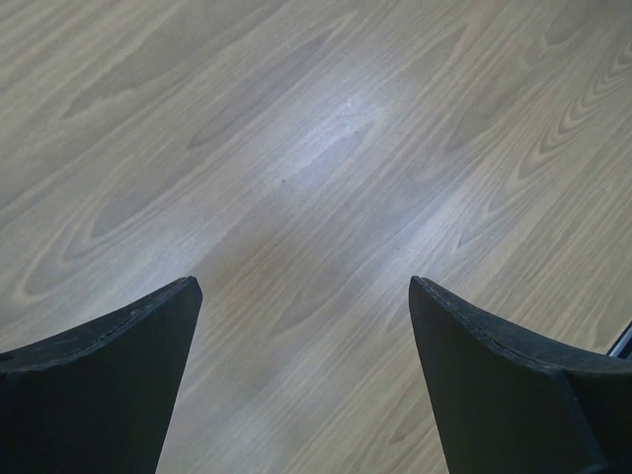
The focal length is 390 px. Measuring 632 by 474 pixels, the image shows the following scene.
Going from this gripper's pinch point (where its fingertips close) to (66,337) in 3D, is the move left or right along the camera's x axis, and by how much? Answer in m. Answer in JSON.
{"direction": "left", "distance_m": 0.052}

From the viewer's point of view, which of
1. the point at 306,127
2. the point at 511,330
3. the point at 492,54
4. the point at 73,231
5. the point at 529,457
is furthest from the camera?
the point at 492,54

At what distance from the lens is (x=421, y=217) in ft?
1.087

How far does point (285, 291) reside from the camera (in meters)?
0.304

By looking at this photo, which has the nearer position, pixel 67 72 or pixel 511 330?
pixel 511 330

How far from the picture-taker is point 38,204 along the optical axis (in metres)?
0.269

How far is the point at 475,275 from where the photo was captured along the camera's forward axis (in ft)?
1.115

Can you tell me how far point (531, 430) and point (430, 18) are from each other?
367 mm

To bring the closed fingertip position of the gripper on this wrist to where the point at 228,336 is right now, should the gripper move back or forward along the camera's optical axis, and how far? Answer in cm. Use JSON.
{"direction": "forward", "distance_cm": 14.3}

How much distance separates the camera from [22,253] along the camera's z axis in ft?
0.871

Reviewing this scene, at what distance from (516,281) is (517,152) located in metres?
0.119

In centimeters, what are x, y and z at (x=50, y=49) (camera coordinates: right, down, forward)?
(-19.3, -13.9, 27.5)

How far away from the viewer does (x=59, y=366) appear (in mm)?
70

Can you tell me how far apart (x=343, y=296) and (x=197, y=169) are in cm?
15.1

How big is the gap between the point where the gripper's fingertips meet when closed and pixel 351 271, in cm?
16.9

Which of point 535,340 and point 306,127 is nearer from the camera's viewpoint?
point 535,340

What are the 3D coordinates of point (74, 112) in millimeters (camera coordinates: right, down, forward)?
(-177, -94, 277)

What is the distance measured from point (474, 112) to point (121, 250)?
12.49 inches

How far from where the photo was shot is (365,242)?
31.9 cm

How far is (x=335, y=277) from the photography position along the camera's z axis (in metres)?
0.313

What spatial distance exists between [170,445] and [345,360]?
144mm

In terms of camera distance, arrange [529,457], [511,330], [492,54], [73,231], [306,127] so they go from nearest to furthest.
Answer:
[529,457], [511,330], [73,231], [306,127], [492,54]

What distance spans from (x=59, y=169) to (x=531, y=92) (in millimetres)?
407

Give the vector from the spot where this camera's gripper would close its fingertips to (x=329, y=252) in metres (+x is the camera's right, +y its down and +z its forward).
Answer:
(0.014, -0.008, 0.163)

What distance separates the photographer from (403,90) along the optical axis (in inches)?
13.11

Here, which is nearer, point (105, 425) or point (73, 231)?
point (105, 425)

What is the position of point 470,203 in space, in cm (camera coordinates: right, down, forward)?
(13.5, -3.4, 34.2)
